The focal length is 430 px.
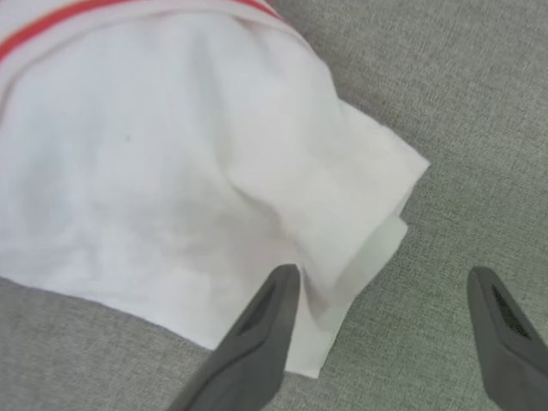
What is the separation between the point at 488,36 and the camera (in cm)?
17.6

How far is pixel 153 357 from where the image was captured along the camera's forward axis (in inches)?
6.93

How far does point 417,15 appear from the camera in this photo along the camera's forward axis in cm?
17.9

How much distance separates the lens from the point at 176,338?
175 millimetres

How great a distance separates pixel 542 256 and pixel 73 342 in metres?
0.193

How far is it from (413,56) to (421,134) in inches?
1.37

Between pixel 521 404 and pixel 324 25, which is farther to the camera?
pixel 324 25

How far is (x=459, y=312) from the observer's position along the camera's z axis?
0.573ft

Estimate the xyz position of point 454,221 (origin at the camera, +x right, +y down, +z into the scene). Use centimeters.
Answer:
(7.8, 0.7, 17.6)

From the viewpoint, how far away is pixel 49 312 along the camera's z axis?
0.178 m

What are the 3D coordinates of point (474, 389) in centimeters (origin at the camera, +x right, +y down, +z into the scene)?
(8.6, 8.1, 17.2)

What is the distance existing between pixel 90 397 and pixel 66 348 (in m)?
0.020

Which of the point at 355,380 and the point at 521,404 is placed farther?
the point at 355,380

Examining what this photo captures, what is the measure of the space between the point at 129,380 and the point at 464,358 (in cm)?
13.5

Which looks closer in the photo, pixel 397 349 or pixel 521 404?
pixel 521 404

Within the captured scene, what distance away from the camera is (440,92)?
177 mm

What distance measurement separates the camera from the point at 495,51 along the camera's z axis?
0.175m

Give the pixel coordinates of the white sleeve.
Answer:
(130, 180)
